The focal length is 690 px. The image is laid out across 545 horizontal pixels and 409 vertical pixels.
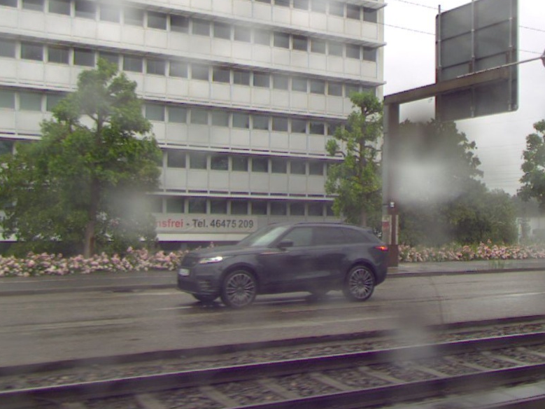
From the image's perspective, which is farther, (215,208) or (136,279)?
(215,208)

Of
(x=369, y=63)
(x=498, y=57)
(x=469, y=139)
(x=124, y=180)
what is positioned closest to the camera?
(x=498, y=57)

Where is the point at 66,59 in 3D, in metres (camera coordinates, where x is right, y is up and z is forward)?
(-14.88, 10.07, 50.34)

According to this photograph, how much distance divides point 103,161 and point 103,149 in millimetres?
624

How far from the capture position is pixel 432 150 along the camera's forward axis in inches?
1942

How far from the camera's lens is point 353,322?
10956mm

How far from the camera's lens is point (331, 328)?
946 cm

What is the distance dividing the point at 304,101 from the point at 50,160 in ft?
131

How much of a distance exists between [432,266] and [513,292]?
7.69 meters

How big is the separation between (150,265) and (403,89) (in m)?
10.1

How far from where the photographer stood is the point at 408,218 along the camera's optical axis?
143 ft

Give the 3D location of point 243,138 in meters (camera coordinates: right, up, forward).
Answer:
(-2.36, 5.21, 56.67)

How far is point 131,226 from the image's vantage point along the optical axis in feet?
118

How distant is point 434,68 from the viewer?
22596mm

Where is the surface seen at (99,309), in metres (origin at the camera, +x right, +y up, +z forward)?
(-3.16, -1.84, 12.77)

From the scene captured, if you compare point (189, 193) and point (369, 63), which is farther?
point (369, 63)

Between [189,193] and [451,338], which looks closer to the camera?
[451,338]

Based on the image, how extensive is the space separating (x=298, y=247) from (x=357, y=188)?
13759 mm

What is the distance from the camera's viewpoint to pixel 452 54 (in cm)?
2210

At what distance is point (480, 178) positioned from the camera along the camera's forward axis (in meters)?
46.7

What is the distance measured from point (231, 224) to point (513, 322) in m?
45.9

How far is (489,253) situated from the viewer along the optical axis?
24.7m

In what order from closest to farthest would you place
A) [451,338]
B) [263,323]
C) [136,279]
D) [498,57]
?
[451,338]
[263,323]
[136,279]
[498,57]
